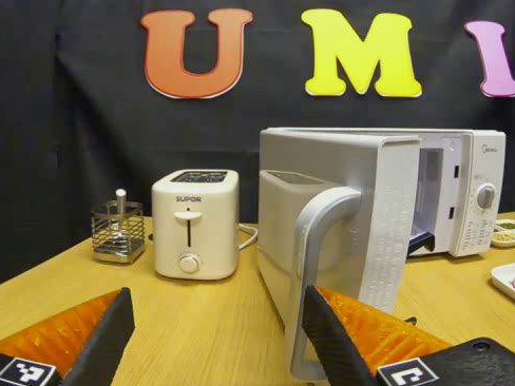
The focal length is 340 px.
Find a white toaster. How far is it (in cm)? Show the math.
Pixel: (197, 192)
Endpoints: (153, 225), (237, 225)
Size in pixels = 237 − 153 = 84 px
Physical size ≈ 11.9 cm
Depth = focal length × physical size ÷ size in pixels = 340 × 11.9 ÷ 84 = 48.2 cm
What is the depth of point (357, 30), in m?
0.85
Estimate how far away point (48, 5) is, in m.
0.80
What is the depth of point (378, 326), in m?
0.10
